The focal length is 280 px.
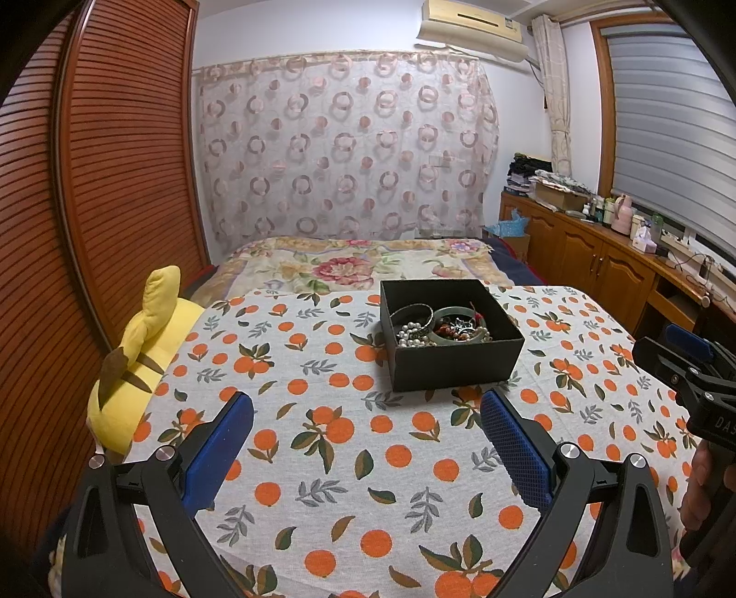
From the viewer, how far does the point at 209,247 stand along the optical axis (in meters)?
2.040

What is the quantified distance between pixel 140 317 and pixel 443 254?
1.268 m

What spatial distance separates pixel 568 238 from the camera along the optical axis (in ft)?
4.484

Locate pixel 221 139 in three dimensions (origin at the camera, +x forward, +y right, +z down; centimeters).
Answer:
(161.1, -108.9, -129.5)

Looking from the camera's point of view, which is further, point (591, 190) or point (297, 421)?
point (591, 190)

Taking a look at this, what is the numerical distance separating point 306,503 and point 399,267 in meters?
1.115

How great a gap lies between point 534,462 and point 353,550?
0.150 meters

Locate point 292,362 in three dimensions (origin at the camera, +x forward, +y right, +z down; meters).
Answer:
(0.301, -0.083, 0.054)

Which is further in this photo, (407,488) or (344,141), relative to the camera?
(344,141)

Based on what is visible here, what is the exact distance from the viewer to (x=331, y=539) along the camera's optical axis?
0.484 ft

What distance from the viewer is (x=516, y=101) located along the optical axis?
1.594 meters

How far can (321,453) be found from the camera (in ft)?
0.686

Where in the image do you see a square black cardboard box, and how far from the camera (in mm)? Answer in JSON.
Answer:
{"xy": [453, 336], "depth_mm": 311}

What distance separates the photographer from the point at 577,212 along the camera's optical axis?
53.19 inches

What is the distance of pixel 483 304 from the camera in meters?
0.328

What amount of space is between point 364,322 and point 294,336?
0.297ft

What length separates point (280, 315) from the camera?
38.2 cm

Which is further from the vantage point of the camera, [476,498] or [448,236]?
[448,236]
